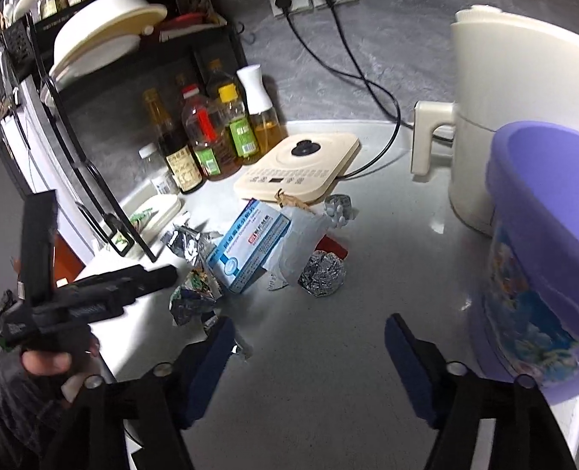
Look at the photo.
Does this frame include the grey countertop?
yep
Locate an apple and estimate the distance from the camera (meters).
no apple visible
